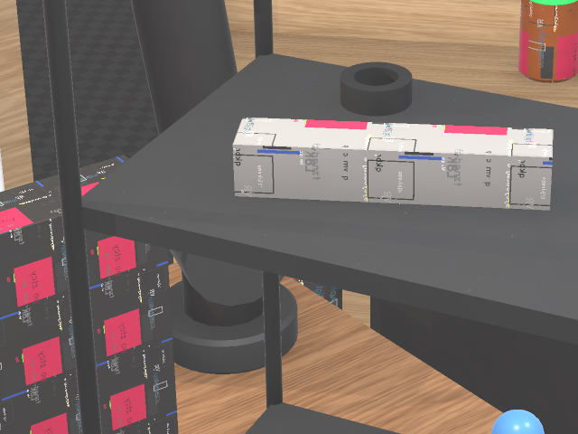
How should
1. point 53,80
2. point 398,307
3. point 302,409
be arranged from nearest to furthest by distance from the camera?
point 53,80 < point 302,409 < point 398,307

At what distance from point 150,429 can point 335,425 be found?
0.591 feet

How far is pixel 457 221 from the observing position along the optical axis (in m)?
1.157

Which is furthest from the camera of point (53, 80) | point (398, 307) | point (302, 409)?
point (398, 307)

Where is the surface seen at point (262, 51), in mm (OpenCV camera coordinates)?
(-20, -124, 1392)

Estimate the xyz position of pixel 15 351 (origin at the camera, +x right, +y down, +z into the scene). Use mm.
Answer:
(-194, 95, 1307)

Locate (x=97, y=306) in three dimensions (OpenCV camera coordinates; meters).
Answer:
(-0.138, 0.064, 1.333)

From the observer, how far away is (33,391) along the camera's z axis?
133.0cm

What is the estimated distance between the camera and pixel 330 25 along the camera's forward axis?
8.449ft

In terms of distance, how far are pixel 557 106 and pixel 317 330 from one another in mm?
447

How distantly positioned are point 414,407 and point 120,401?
0.298m

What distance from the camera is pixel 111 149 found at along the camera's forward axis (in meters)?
3.630

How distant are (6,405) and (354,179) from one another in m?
0.326

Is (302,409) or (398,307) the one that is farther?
(398,307)

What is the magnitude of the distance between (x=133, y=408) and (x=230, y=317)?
24.3 cm

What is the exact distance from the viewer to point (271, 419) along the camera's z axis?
1.525 m

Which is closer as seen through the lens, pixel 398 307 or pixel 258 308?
pixel 258 308

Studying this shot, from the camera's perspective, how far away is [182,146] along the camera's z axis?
125.8cm

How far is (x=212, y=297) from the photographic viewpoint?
158.1cm

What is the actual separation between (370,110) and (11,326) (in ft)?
0.966

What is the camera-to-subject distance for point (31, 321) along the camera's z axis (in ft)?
4.279

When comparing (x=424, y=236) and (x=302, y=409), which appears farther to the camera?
(x=302, y=409)

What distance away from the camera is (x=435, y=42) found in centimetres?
255.4
